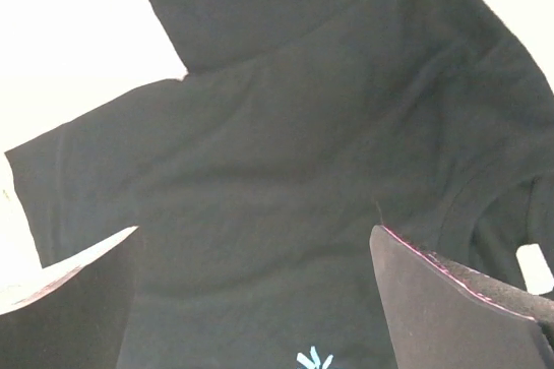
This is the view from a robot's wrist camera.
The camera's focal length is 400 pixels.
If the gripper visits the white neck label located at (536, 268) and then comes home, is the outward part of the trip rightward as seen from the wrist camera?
yes
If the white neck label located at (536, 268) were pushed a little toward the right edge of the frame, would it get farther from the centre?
yes
